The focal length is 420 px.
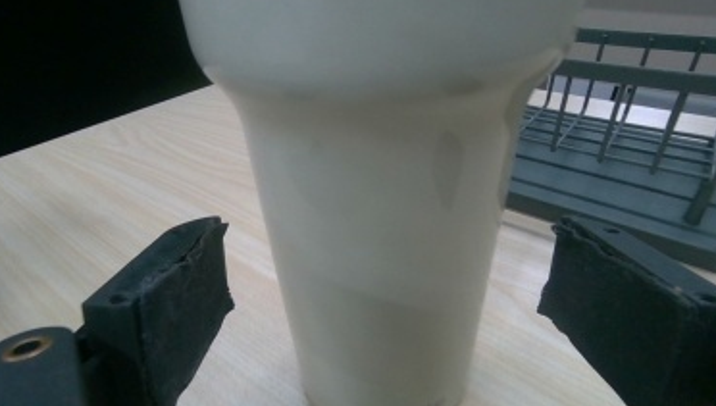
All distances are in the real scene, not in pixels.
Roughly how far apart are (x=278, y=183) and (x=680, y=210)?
0.833 feet

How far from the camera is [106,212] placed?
0.304 m

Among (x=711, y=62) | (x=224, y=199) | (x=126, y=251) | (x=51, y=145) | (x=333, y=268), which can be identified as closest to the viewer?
(x=333, y=268)

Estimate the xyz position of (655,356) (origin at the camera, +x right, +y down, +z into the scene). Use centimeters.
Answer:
(5.0, 2.6, 7.0)

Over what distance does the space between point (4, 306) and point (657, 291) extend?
0.298 meters

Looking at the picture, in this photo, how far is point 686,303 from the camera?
2.54 inches

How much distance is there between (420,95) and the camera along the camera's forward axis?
8.1cm

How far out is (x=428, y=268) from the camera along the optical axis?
114 mm

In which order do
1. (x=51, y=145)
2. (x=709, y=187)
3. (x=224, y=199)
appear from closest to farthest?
(x=709, y=187) → (x=224, y=199) → (x=51, y=145)

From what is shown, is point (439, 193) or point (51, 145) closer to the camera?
point (439, 193)

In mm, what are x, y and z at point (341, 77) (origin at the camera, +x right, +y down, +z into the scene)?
(-3, -23, 78)

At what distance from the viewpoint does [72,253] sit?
266 mm

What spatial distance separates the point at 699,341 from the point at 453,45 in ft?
0.203

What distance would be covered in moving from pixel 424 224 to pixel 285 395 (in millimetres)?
120

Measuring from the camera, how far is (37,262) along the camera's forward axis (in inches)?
10.18

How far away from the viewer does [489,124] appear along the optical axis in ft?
0.311

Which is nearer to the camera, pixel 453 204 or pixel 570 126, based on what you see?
pixel 453 204

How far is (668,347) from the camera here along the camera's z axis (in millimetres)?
67

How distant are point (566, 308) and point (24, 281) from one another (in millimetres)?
291

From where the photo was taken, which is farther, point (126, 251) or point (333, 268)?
point (126, 251)

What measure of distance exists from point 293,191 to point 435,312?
2.26 inches

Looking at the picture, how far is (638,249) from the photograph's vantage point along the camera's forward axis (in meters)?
0.080

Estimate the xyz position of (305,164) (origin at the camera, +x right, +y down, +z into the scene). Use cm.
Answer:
(-1.2, -0.9, 9.8)
